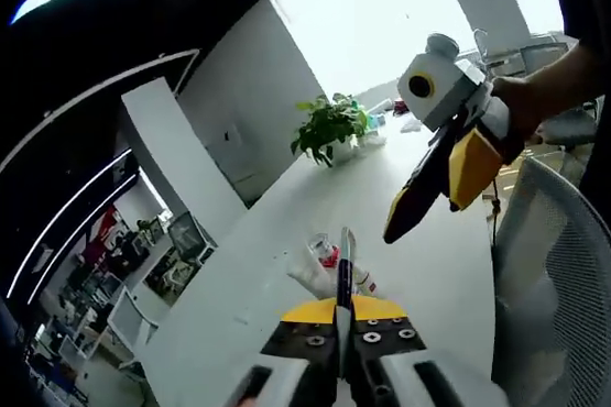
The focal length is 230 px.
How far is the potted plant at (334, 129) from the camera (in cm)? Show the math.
Actual span ≈ 30.8 cm
Endpoints: (302, 125), (363, 133)
Apparent span = sqrt((363 - 302)^2 + (133 - 125)^2) = 62 px
Distance = focal length * actual span / apparent span = 230 * 30.8 / 62 = 114.3 cm
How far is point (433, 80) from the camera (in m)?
0.183
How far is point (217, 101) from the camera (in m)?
3.013
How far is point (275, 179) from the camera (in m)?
3.475
